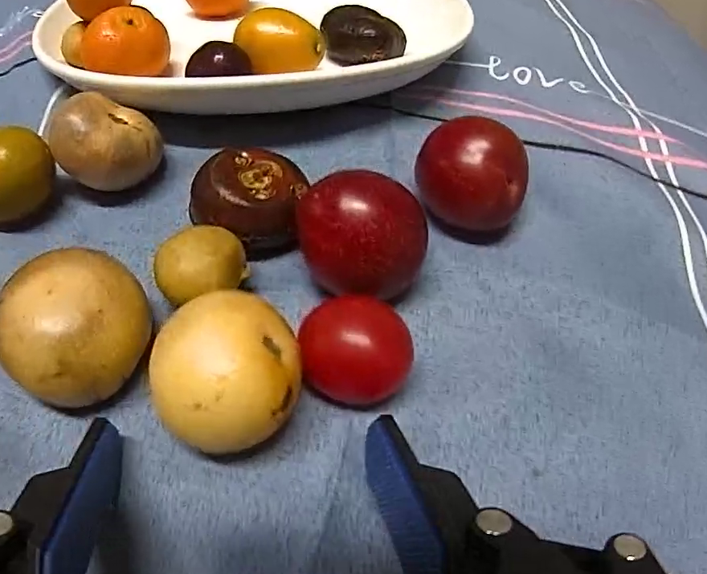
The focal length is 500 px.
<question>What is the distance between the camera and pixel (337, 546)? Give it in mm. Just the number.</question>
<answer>106</answer>
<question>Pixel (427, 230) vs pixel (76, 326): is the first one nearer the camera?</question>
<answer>no</answer>
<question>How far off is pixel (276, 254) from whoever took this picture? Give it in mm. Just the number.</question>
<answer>163</answer>
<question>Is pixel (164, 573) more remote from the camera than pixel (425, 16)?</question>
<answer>no</answer>
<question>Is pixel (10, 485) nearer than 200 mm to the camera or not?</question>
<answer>yes</answer>
